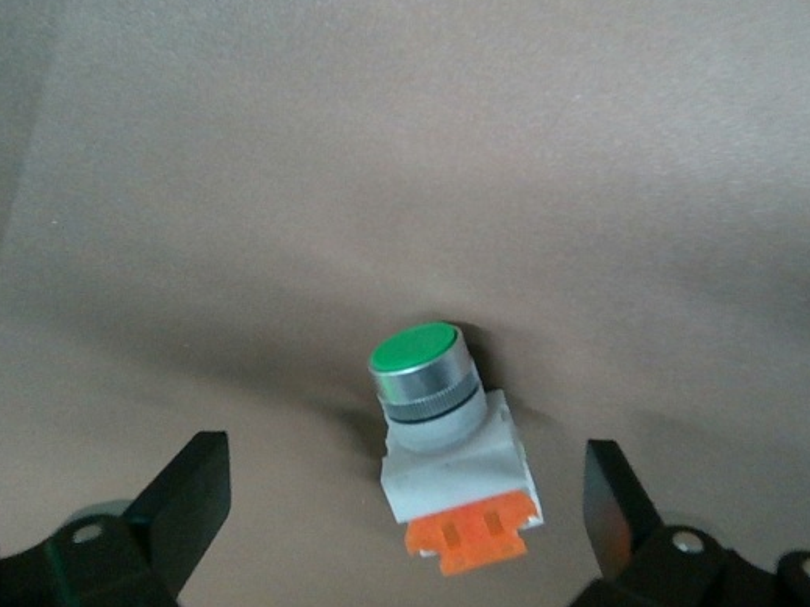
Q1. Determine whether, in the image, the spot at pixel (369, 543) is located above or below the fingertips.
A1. Below.

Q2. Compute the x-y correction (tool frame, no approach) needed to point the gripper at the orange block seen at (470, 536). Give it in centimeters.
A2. Right: 1.6 centimeters; down: 1.1 centimeters.

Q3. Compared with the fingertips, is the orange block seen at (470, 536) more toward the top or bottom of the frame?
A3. Bottom.

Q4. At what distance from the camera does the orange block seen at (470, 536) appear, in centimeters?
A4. 15.4 centimeters.

